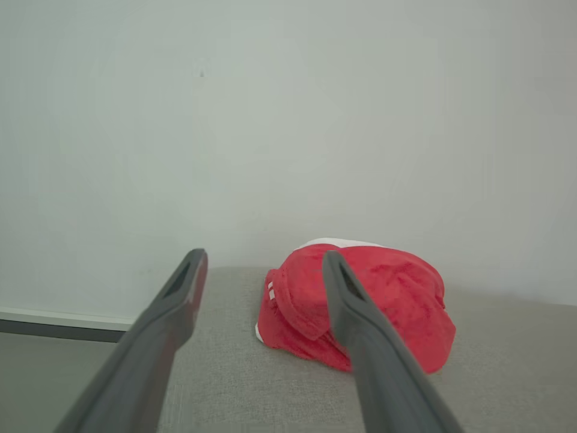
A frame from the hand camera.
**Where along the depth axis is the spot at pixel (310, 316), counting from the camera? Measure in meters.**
0.262 meters

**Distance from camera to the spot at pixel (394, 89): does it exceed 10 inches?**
yes

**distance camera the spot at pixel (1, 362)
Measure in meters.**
0.507 meters

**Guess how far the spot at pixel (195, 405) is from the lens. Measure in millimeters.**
249 millimeters

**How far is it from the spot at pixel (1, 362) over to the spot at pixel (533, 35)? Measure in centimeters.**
119.2 centimeters

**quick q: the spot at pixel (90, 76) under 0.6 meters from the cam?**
yes

